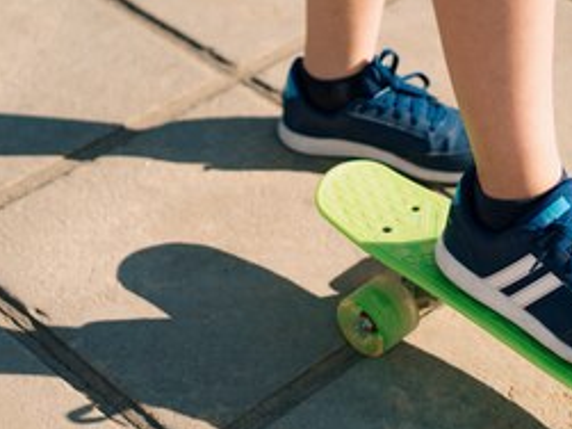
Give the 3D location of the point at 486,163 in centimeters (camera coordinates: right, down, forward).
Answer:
(29, -7, 208)

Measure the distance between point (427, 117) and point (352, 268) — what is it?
32cm

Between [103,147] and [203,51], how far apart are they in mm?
365

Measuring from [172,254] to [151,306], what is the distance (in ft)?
0.43

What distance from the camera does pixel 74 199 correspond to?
2594 mm

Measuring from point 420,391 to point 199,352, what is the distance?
0.36 m

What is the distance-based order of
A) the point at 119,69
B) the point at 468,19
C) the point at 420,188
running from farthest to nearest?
the point at 119,69
the point at 420,188
the point at 468,19

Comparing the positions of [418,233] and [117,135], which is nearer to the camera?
[418,233]

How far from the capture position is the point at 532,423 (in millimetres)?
2152

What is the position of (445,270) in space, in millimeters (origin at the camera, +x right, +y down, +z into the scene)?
(246, 86, 2204)

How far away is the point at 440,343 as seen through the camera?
229 centimetres

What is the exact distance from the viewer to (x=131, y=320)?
2.35m

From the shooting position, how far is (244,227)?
2524 mm

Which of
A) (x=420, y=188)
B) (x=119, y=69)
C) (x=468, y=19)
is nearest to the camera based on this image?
(x=468, y=19)

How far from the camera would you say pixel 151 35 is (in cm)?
301

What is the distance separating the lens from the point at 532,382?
2.22 m

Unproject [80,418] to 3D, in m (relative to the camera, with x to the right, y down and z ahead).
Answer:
(-0.31, 0.31, 2.18)

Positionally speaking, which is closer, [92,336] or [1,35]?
[92,336]

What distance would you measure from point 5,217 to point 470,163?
829 mm

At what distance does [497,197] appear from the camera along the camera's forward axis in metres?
2.10

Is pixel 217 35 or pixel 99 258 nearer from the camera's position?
pixel 99 258

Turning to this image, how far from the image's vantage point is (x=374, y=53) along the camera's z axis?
2714 millimetres

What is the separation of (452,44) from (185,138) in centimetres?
82
